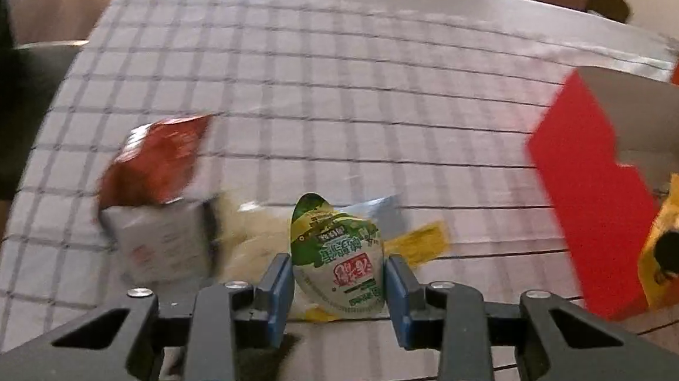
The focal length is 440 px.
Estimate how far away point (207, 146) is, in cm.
36.6
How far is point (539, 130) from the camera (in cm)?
40.5
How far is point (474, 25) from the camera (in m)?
0.56
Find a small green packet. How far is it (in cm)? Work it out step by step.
Pixel: (335, 249)
Edge pixels: (335, 209), (338, 316)
Size in pixels = √((338 − 335)² + (316 − 209)²) = 107 px
Actual size ≈ 3.7 cm
Depth = focal length × actual size / size in pixels = 440 × 3.7 / 107 = 15.2 cm
